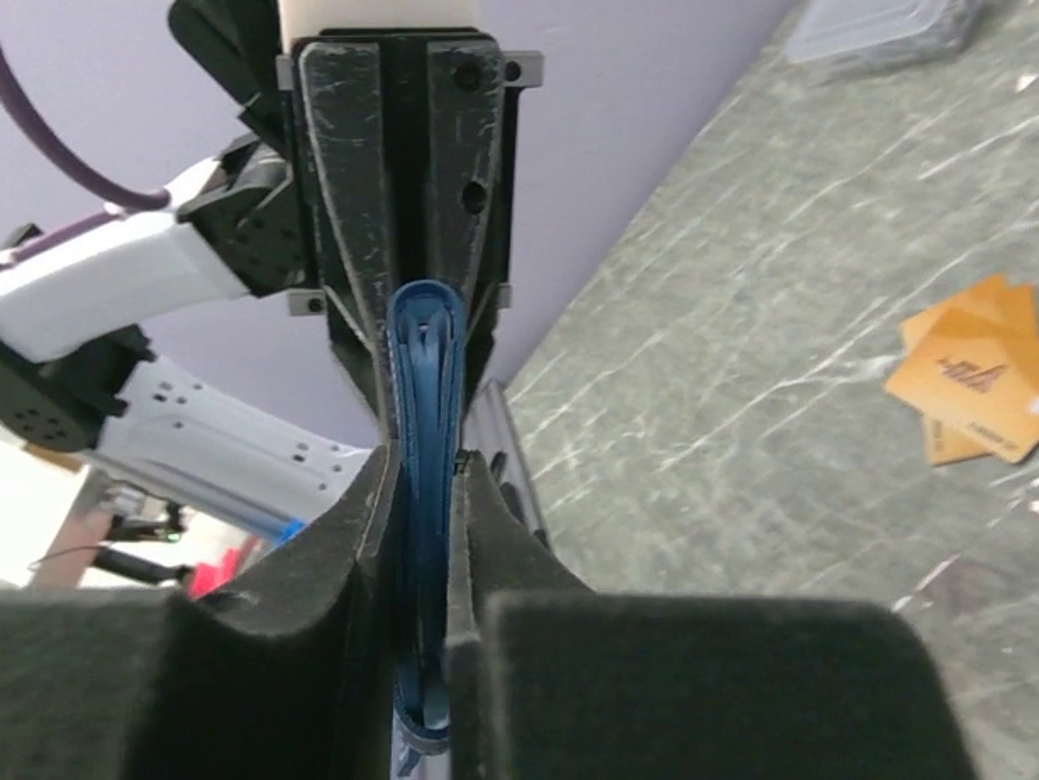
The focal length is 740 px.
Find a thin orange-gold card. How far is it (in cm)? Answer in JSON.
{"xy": [988, 380], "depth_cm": 34.3}
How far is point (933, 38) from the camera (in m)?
0.466
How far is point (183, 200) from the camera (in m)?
0.361
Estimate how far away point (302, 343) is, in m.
0.829
